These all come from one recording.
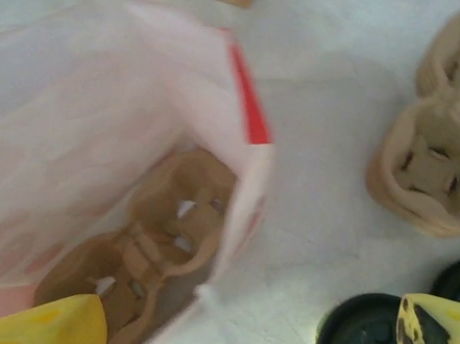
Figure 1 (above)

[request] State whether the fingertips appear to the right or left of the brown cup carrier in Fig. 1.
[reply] right
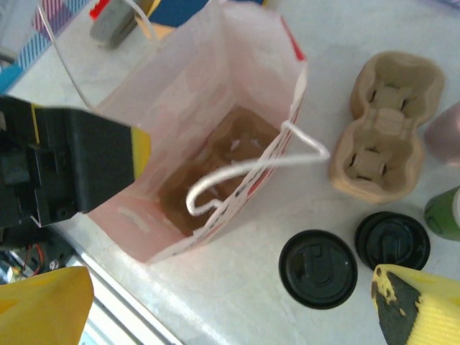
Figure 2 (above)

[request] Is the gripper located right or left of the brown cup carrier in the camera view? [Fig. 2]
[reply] left
